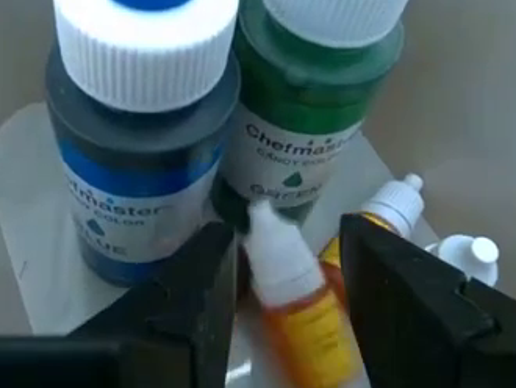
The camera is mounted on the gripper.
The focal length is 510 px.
A tight bounding box around the green-tipped bottle located at x=324, y=66 must grow to also include the blue-tipped bottle located at x=135, y=97. Which side edge has to be pushed outward, the left or right one?
Answer:
left
If only the right half of the picture were blacked out, would the blue-tipped bottle located at x=135, y=97 be mostly blacked out too?
Answer:
no
